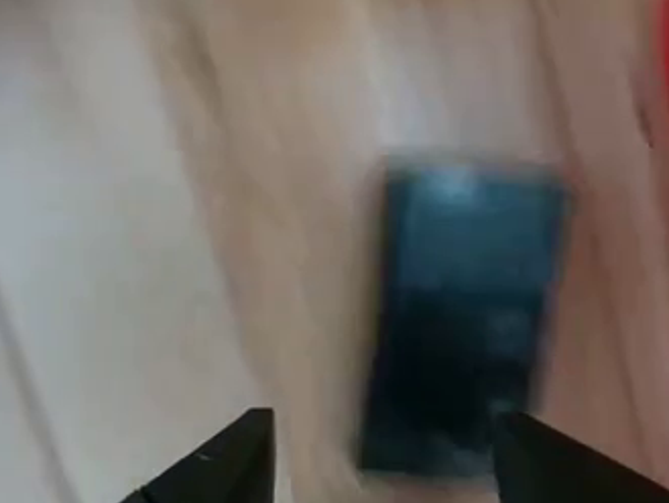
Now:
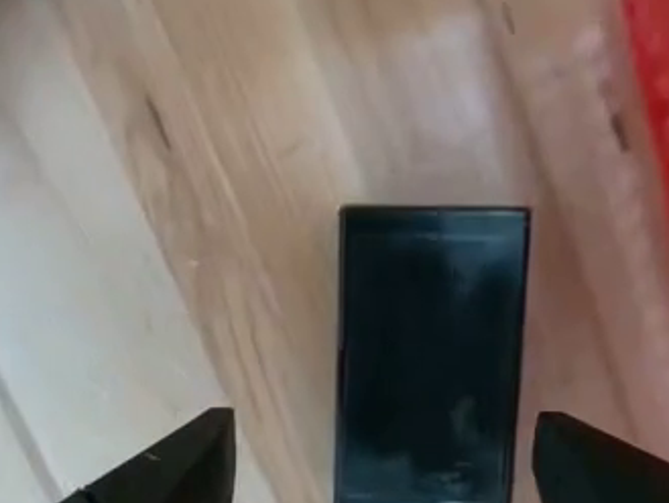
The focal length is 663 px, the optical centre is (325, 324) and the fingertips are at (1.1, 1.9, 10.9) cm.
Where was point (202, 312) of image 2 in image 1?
[226, 252]
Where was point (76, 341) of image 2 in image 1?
[90, 274]
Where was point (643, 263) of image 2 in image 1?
[657, 257]
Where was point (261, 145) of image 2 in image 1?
[305, 92]
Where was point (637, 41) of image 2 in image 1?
out of view
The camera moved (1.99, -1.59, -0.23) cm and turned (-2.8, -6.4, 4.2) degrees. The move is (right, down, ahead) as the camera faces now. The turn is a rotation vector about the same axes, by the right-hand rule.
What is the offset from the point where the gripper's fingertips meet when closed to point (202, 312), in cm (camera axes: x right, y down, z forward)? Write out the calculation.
In image 1: (226, 252)
Lens distortion: small
Corrected for the turn = (226, 252) rotated by (2.8, 6.4, -4.2) degrees = (294, 225)
Disparity in x = 294 - 202 = 92 px
Pixels from centre = 294 - 325 = -31 px
Depth = (focal length * move right - pixels from centre * move ahead) / disparity = (663 * 1.99 - (-31) * (-0.23)) / 92 = (1319.37 - 7.13) / 92 = 1312.24 / 92 = 14.3 cm
Right of the camera = (x - centre x) * depth / focal length = (202 - 325) * 14.3 / 663 = -2.7 cm
Down from the camera = (y - centre y) * depth / focal length = (312 - 324) * 14.3 / 663 = -0.3 cm
From the fingertips = (right, down, depth) - fingertips = (-2.7, -0.3, 14.3) - (1.1, 1.9, 10.9) = (-3.8, -2.2, 3.4) cm
Between the fingers? no
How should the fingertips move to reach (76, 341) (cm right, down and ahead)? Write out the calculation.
In image 1: (90, 274)
Lens distortion: small
Corrected for the turn = (90, 274) rotated by (2.8, 6.4, -4.2) degrees = (166, 258)
Disparity in x = 166 - 76 = 90 px
Pixels from centre = 166 - 325 = -159 px
Depth = (focal length * move right - pixels from centre * move ahead) / disparity = (663 * 1.99 - (-159) * (-0.23)) / 90 = (1319.37 - 36.57) / 90 = 1282.8 / 90 = 14.3 cm
Right of the camera = (x - centre x) * depth / focal length = (76 - 325) * 14.3 / 663 = -5.4 cm
Down from the camera = (y - centre y) * depth / focal length = (341 - 324) * 14.3 / 663 = 0.4 cm
From the fingertips = (right, down, depth) - fingertips = (-5.4, 0.4, 14.3) - (1.1, 1.9, 10.9) = (-6.5, -1.5, 3.4) cm
Between the fingers? no
